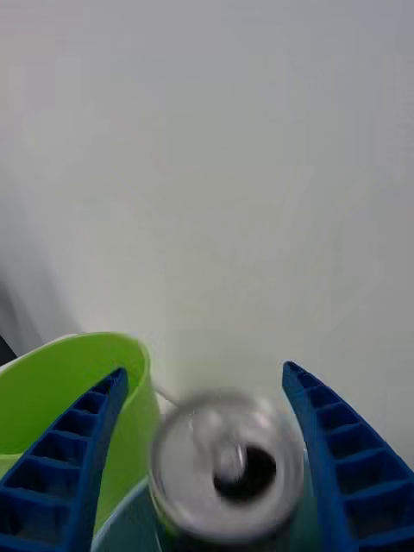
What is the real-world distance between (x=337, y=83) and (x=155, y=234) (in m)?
0.263

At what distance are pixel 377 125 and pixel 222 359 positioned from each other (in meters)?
0.303

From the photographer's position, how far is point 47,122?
51.3 centimetres

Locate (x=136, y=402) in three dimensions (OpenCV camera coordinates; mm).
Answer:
(-57, 106, 289)

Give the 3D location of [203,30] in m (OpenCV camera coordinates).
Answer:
(0.000, -0.194, 0.262)

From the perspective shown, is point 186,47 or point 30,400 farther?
point 30,400

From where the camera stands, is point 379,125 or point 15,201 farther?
point 15,201

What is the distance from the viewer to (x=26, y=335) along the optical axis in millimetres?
1292

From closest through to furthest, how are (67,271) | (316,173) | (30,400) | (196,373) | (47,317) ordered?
(316,173)
(30,400)
(196,373)
(67,271)
(47,317)

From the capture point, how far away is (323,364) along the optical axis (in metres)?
0.308

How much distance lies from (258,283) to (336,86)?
17.3cm

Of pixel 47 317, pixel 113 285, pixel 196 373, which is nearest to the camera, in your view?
pixel 196 373

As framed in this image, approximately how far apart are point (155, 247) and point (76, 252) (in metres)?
0.274

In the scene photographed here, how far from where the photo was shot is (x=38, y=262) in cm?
84.3

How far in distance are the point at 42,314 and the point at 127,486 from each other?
0.810 meters

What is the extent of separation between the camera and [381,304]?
0.804 ft

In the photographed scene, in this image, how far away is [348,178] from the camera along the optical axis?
0.744ft

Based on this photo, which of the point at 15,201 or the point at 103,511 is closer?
the point at 103,511

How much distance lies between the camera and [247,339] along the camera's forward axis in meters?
0.370

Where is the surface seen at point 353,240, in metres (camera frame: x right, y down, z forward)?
(0.107, -0.027, 0.241)

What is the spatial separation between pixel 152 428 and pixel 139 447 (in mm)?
21

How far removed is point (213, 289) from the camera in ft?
1.246

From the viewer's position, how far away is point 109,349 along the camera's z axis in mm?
386
